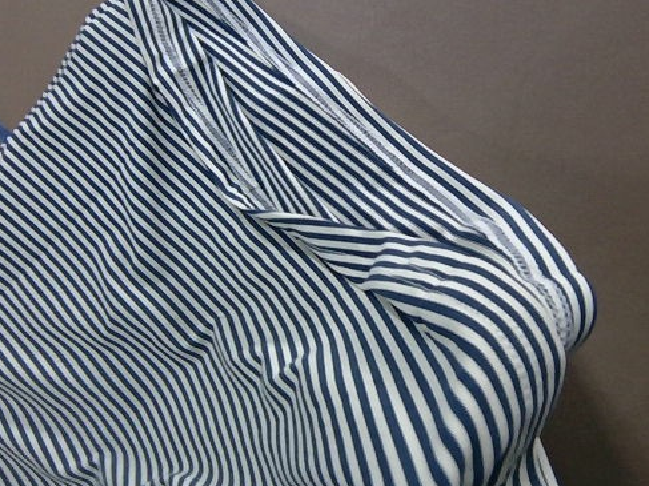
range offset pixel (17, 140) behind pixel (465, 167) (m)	0.073
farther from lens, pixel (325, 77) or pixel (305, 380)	pixel (325, 77)
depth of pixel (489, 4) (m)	0.331
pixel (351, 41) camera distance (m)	0.350
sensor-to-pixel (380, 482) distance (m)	0.252
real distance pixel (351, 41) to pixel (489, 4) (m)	0.079
